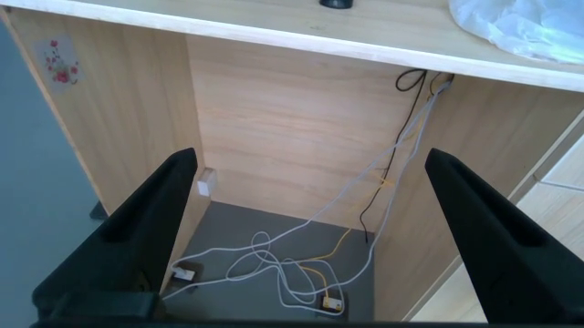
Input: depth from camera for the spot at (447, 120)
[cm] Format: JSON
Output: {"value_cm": 72.5}
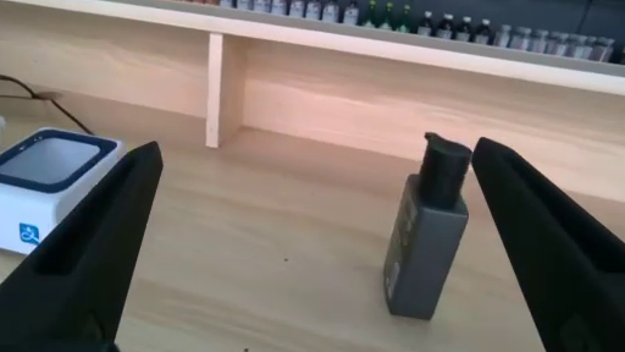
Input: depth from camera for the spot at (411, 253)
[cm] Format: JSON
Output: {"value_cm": 29.2}
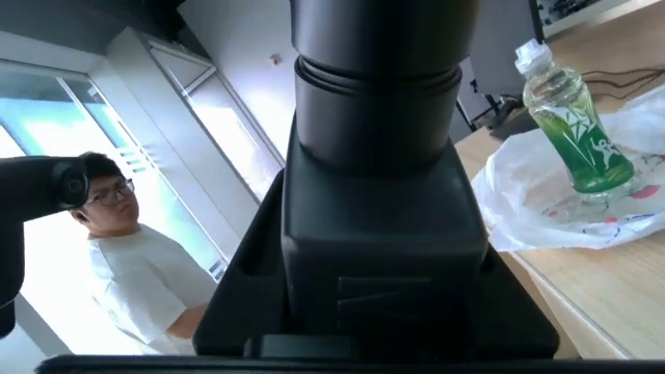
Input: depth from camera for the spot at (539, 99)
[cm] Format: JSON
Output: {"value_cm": 43.6}
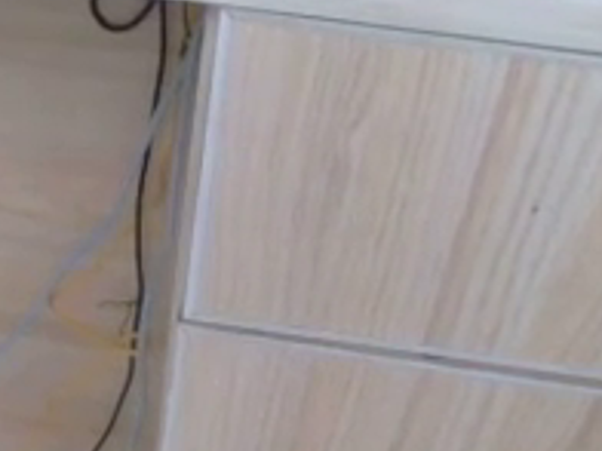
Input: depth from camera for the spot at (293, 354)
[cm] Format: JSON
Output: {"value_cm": 37.5}
